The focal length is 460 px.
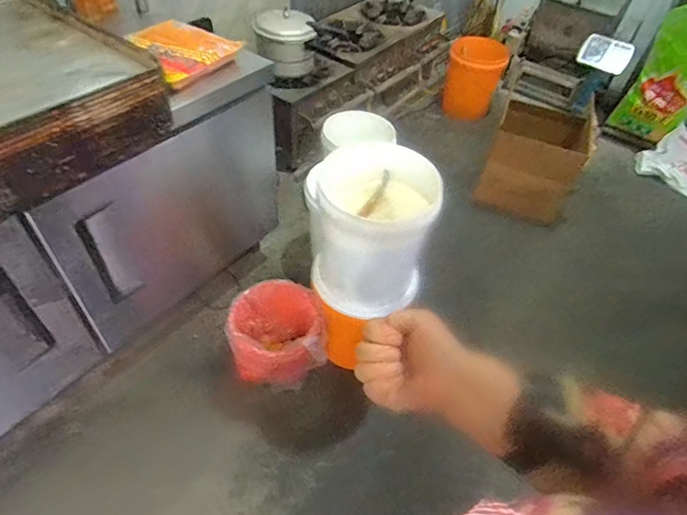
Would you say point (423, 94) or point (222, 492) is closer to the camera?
point (222, 492)

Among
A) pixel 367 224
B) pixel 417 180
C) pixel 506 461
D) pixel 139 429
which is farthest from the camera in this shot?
pixel 139 429

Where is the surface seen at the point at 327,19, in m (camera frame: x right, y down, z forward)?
(-0.087, -1.339, 2.583)

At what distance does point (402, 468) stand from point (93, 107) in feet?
3.906

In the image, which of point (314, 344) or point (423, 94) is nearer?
point (314, 344)

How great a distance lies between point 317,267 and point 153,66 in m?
0.643

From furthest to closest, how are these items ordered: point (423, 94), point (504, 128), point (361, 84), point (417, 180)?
point (423, 94)
point (361, 84)
point (504, 128)
point (417, 180)

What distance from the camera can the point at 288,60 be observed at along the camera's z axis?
2050 mm

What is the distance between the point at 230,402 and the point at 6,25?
109.4cm

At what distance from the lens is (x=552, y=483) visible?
38.3 cm

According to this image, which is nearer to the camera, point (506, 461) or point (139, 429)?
point (506, 461)

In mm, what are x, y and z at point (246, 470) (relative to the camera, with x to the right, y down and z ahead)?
(-275, 604, 1300)

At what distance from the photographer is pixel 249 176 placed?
1699mm

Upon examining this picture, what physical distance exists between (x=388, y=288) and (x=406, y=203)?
0.230m

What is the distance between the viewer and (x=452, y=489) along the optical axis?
126.9 centimetres

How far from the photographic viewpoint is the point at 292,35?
198.8 centimetres

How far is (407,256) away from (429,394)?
2.365ft

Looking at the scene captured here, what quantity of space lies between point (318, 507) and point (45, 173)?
106.7cm

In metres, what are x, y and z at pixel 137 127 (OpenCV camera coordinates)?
(-0.421, -0.266, 0.937)

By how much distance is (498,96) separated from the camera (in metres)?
2.493

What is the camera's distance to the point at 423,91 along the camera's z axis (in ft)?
8.534

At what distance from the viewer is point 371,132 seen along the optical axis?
1818mm

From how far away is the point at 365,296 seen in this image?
4.163 feet
